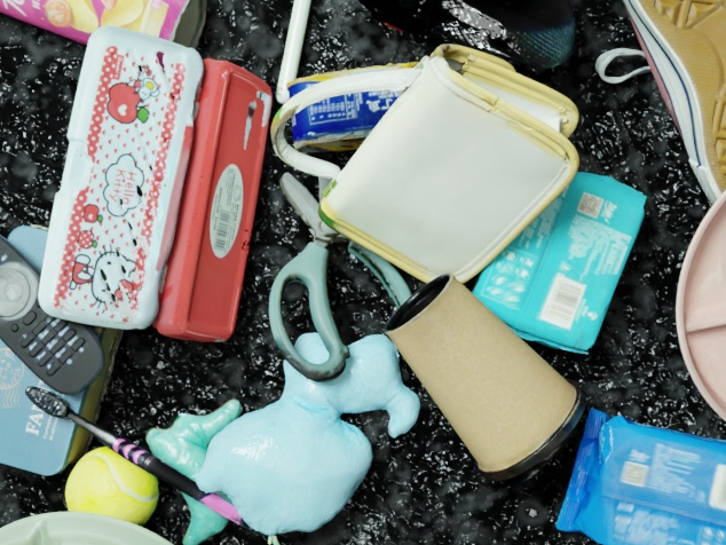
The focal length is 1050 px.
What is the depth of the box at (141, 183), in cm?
73.2
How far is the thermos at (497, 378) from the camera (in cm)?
72.0
